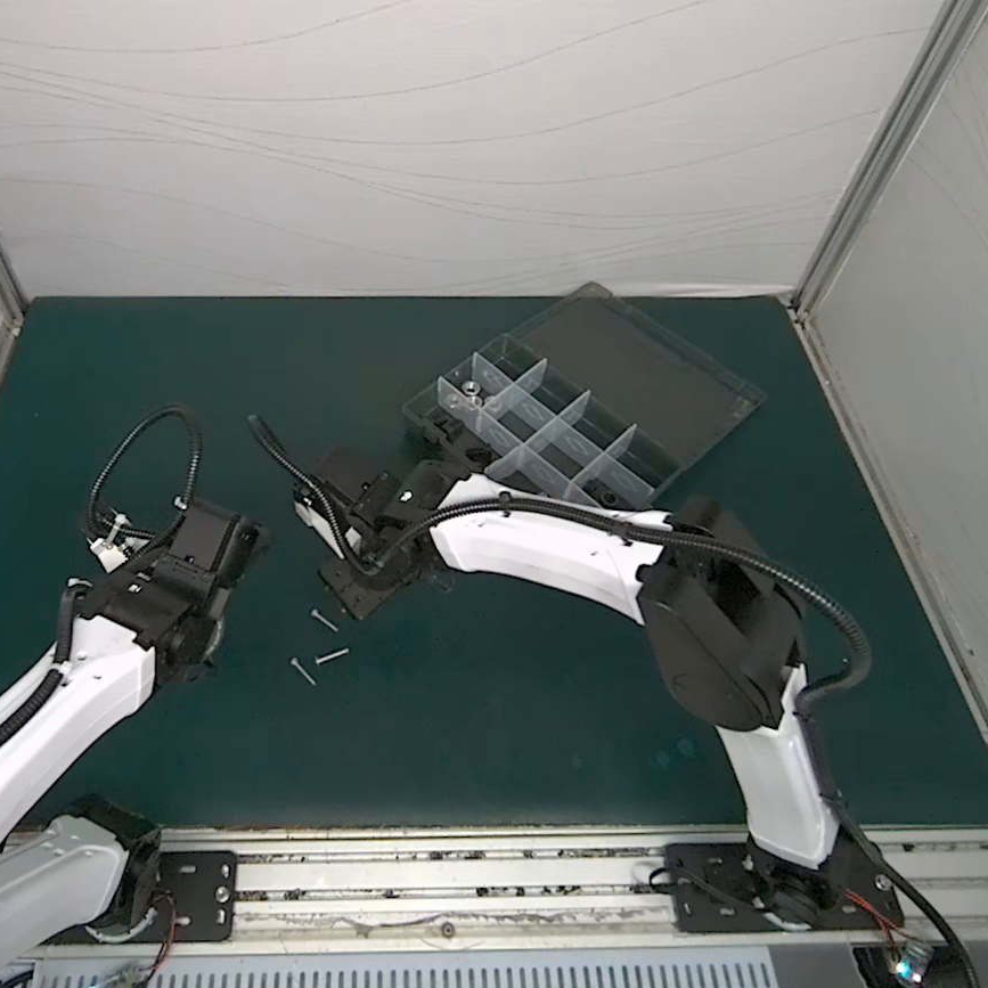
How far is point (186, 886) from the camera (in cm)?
75.2
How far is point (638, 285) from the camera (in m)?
1.238
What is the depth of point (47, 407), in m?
1.135
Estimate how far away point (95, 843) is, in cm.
62.5
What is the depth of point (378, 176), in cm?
111.0
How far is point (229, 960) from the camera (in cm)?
72.4
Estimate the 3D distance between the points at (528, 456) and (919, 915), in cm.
55.6
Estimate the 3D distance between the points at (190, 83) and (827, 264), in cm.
92.2
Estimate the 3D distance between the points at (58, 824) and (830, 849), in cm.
58.7
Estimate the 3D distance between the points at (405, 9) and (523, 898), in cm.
91.1
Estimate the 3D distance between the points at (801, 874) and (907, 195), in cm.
81.9
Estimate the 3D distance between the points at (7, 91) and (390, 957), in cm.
101.0
